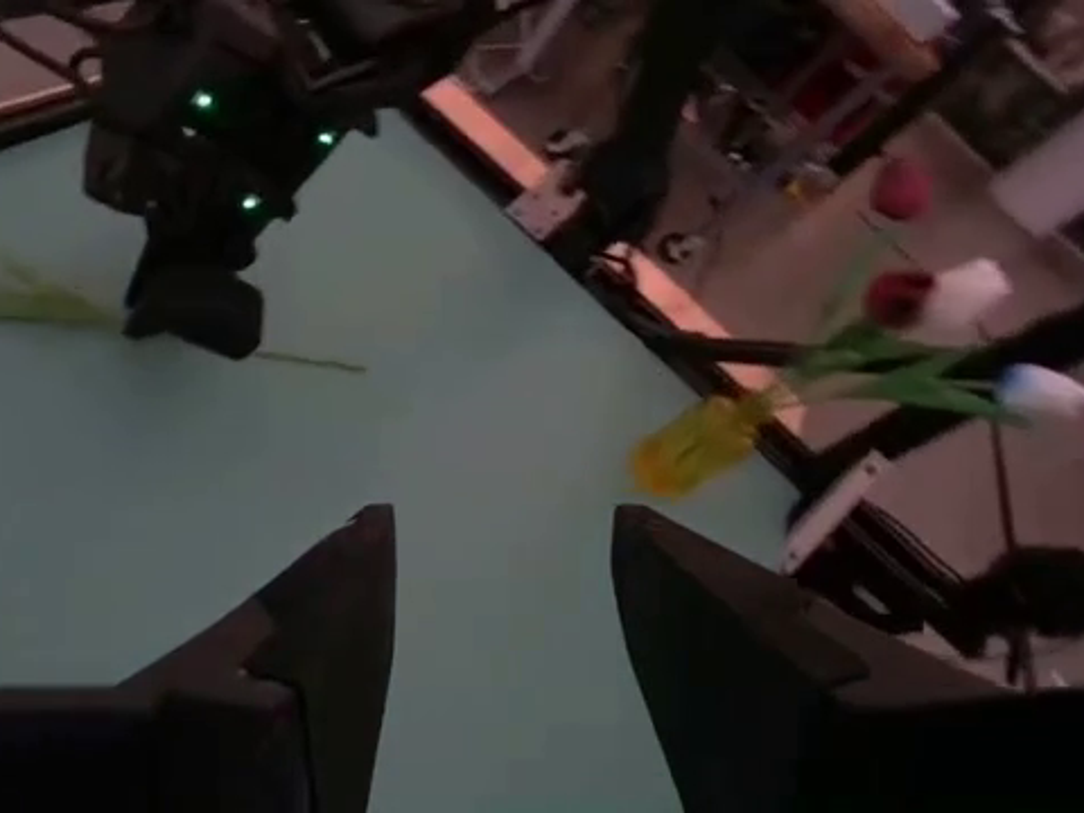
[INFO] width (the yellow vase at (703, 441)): 6 cm
